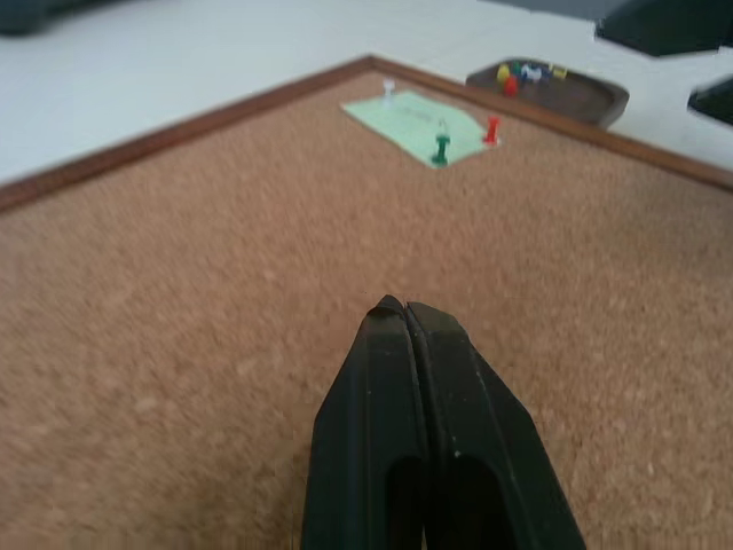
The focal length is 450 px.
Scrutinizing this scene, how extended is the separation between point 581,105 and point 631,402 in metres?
0.211

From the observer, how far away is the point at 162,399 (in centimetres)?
11.3

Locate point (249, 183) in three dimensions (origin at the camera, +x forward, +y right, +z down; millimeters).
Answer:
(187, -49, -40)

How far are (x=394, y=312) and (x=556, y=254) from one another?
0.307 feet

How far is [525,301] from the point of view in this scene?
14.4 cm

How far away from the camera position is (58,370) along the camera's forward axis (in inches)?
4.61

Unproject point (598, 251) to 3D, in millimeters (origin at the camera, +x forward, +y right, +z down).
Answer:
(165, 85, -10)

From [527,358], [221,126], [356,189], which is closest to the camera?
[527,358]

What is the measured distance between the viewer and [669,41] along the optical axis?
181 millimetres

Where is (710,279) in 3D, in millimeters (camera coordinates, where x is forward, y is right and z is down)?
(157, 122, 0)

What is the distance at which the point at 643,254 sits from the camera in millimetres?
165

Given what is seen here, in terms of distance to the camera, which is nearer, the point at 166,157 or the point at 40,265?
the point at 40,265

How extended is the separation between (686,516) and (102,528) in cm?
12.5

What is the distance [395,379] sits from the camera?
0.068m

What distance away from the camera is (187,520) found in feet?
0.304

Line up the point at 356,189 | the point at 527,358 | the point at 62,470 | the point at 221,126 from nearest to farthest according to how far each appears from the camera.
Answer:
the point at 62,470 < the point at 527,358 < the point at 356,189 < the point at 221,126

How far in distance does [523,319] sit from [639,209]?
0.092 meters

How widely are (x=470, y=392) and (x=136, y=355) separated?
96mm

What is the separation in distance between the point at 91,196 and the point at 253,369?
0.366 ft

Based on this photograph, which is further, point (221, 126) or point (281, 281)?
point (221, 126)

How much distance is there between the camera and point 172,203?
0.174m

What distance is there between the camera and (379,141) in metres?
0.220

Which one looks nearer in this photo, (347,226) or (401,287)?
(401,287)
